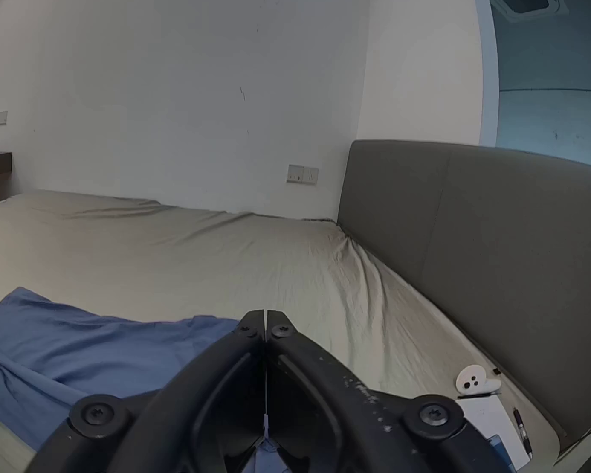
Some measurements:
- shallower of the surface at column 327, row 271 and the surface at column 277, row 53: The surface at column 327, row 271
- the surface at column 190, row 165 range from camera: 116.4 cm
- the surface at column 421, row 358 depth (from camera): 47.4 cm
